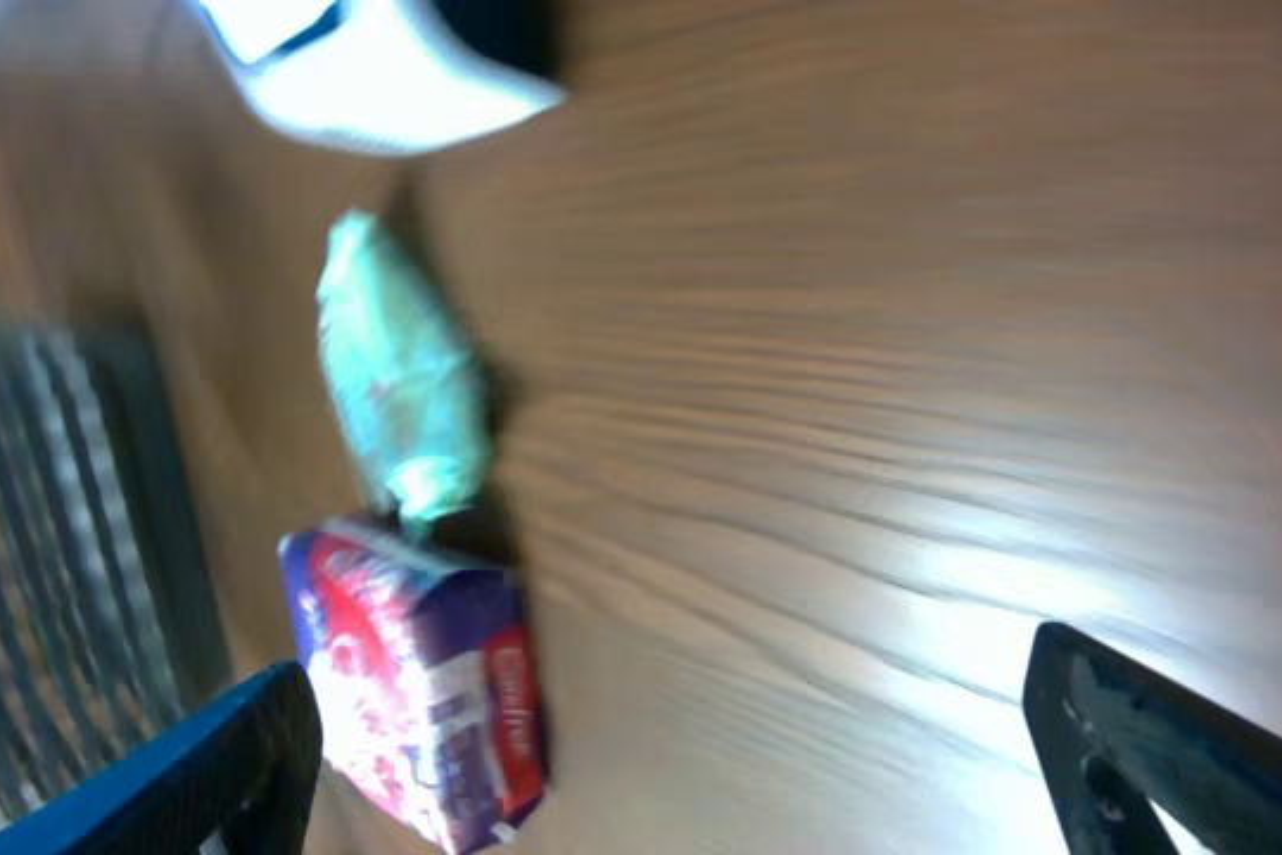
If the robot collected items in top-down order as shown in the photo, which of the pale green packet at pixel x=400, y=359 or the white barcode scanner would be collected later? The pale green packet
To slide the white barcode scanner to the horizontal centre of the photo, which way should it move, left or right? Right
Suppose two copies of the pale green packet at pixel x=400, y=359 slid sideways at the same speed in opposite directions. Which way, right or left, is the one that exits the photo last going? Right
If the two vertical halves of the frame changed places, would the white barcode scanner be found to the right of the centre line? Yes
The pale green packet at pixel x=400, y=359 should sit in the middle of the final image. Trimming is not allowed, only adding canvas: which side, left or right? Left
